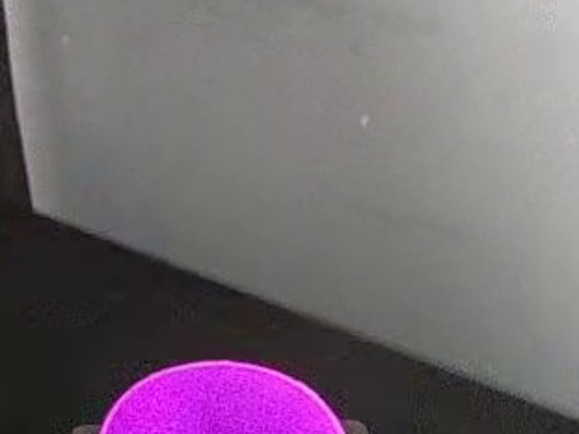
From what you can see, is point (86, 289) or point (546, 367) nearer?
point (86, 289)

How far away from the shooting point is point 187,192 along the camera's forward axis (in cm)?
86.7

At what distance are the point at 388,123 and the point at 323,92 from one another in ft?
0.237

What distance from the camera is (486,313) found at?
73.4 cm

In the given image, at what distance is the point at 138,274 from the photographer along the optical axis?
1.566ft

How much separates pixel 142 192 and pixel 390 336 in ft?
1.117

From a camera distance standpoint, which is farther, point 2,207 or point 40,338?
point 2,207

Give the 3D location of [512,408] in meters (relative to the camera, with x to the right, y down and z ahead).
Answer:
(0.112, 0.098, 0.404)

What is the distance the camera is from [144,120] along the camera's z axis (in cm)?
86.2

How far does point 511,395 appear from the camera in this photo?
16.27 inches

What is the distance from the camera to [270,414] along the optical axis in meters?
0.162

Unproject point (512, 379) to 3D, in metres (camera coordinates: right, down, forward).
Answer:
(0.208, 0.153, 0.746)

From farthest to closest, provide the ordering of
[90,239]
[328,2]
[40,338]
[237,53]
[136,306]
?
[237,53], [328,2], [90,239], [136,306], [40,338]

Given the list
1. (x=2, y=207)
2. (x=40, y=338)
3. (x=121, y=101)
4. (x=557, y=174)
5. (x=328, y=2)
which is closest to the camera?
(x=40, y=338)

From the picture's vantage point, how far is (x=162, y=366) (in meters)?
0.402

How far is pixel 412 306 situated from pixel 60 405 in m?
0.466

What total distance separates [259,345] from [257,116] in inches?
15.63

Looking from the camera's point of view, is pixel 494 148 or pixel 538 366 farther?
pixel 538 366

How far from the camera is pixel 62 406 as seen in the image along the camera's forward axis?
0.369m

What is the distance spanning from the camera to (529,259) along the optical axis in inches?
27.43

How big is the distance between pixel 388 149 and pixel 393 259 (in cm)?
11.4

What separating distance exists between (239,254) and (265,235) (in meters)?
0.048

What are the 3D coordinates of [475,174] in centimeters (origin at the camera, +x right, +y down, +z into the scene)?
(16.4, -4.0, 69.3)
